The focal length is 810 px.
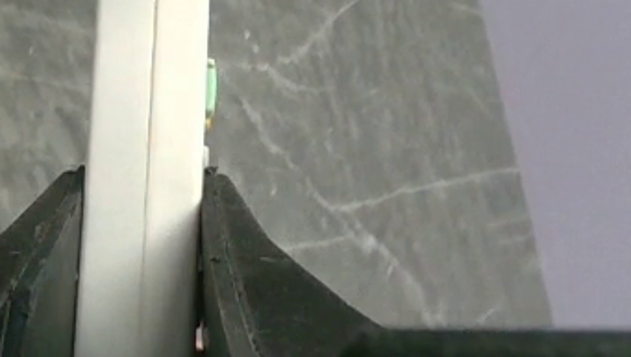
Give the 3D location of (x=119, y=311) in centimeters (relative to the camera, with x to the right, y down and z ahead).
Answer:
(-3.0, 2.0, 12.0)

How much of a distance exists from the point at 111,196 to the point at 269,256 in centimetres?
3.4

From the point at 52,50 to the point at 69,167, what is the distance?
0.178 ft

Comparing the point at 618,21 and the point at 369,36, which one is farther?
the point at 618,21

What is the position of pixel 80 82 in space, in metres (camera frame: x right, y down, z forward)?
(-0.110, -0.044, 0.363)

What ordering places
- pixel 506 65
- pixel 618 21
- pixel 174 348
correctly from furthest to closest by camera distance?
pixel 506 65 > pixel 618 21 > pixel 174 348

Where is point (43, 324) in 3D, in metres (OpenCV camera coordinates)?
(-0.033, 0.018, 0.095)

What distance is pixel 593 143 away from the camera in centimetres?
75.3

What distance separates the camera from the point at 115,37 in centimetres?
12.7

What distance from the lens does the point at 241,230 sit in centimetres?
11.2

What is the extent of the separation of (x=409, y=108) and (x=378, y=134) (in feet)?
0.177

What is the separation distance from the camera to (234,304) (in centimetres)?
8.7

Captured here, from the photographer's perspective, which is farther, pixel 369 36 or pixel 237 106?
pixel 369 36

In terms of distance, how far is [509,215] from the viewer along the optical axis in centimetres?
76.8

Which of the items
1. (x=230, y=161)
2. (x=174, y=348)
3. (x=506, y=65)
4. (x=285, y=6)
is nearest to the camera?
(x=174, y=348)

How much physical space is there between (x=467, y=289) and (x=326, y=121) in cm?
22.4

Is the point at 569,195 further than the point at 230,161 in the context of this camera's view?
Yes

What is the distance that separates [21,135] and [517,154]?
1.808 ft

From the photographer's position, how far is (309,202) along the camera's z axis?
51.2 cm

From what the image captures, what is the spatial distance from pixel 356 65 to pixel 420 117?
3.66 inches

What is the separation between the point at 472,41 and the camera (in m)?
0.734

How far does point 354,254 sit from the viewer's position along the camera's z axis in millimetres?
549

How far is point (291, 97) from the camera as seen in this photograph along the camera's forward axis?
502 millimetres
